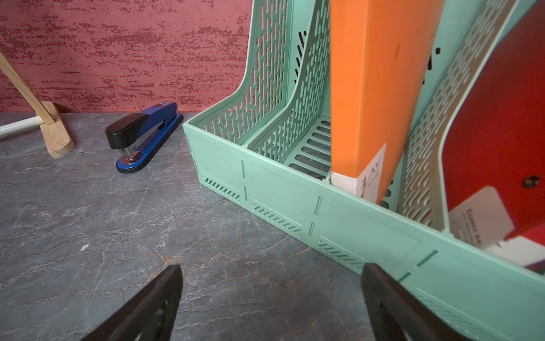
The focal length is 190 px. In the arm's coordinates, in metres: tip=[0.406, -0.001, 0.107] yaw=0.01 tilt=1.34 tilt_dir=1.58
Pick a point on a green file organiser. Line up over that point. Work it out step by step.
Green file organiser: pixel (265, 189)
Where the gripper would land: (271, 330)
Error right in the picture ~ -0.005 m
Error up in the picture ~ 0.094 m
Picture right, in the arm's axes = (cos(yaw), sin(yaw)) = (cos(0.01), sin(0.01)) = (1.000, 0.010)
Picture up, in the arm's axes = (-sin(yaw), cos(yaw)) = (-0.010, 1.000)
Move = error right * picture right + error up * picture up = -0.005 * (1.000, 0.010) + 0.094 * (-0.010, 1.000) = (-0.006, 0.094) m
Goal = tip + move = (0.406, -0.001) + (-0.006, 0.094) = (0.400, 0.093) m
Length of the move = sqrt((-0.006)**2 + 0.094**2) = 0.094 m
Already lined up (within 0.02 m)? 0.094 >= 0.02, so no
